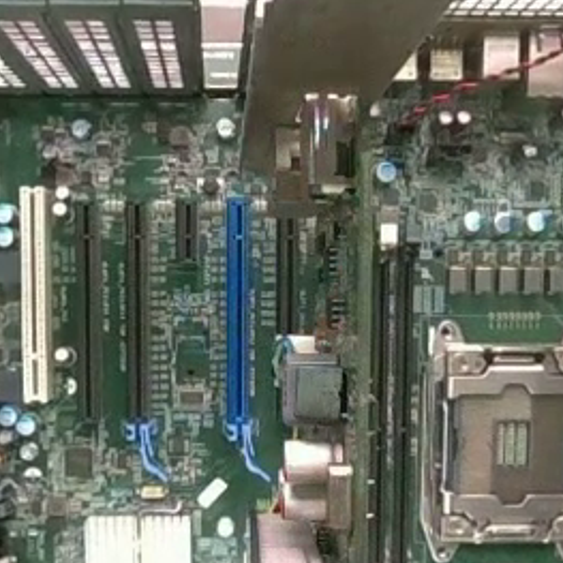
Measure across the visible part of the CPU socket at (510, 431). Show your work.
True span ≈ 8.4 cm
Edge pixels: (509, 541), (512, 344)
Span in the image = sqrt((512 - 509)^2 + (541 - 344)^2) = 197 px
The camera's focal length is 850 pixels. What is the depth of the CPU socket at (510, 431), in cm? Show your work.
Depth = focal length * true span / span in the image = 850 * 8.4 / 197 = 36.2 cm
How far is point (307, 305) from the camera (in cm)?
35.2
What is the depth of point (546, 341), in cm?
35.4
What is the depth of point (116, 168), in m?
0.345
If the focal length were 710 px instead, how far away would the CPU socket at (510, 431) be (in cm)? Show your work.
Depth = focal length * true span / span in the image = 710 * 8.4 / 197 = 30.3 cm
